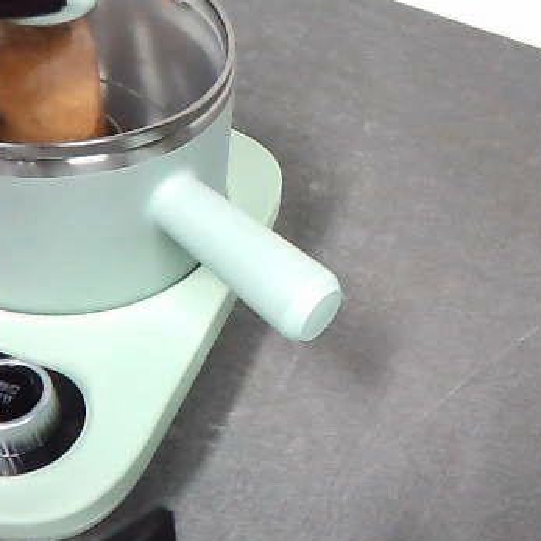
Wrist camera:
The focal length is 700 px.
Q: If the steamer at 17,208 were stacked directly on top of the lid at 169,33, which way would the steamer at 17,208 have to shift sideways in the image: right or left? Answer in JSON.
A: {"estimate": "right"}
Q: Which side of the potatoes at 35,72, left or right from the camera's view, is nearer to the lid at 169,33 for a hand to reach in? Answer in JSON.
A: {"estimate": "right"}
